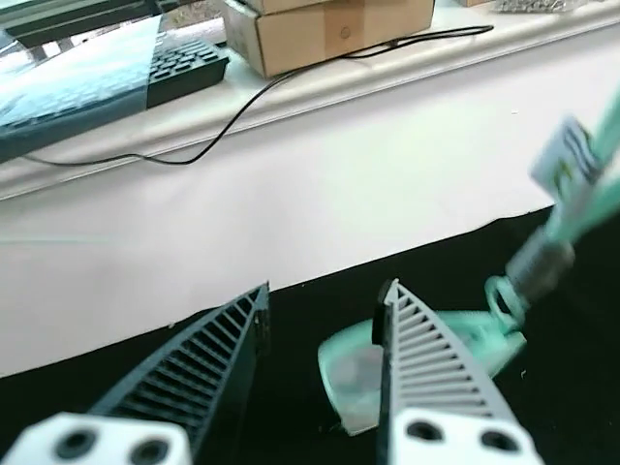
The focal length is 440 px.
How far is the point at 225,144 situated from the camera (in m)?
0.413

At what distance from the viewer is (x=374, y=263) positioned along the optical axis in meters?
0.573

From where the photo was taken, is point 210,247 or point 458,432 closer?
point 458,432

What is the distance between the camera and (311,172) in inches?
18.23

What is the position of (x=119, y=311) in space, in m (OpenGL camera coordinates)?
(-0.207, -0.097, -0.509)

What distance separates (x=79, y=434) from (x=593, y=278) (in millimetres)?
568

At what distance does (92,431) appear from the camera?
0.237 feet

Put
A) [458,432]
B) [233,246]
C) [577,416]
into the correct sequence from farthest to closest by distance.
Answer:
1. [233,246]
2. [577,416]
3. [458,432]

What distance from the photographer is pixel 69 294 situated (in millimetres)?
470

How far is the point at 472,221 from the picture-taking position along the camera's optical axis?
1.962 feet

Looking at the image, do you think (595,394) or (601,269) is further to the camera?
(601,269)

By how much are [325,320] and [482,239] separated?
0.232m

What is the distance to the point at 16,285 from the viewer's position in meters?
0.441

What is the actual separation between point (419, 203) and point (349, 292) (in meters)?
0.139

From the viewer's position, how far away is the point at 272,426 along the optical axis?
439 mm

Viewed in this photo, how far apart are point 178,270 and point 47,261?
12.8cm

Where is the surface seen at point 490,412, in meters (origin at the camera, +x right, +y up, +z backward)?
(0.035, -0.034, -0.081)

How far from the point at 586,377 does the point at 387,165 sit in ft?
0.932

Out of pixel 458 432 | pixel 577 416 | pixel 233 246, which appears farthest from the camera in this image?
pixel 233 246

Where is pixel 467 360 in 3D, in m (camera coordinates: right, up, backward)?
(0.036, -0.028, -0.094)

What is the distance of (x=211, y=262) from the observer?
0.503m
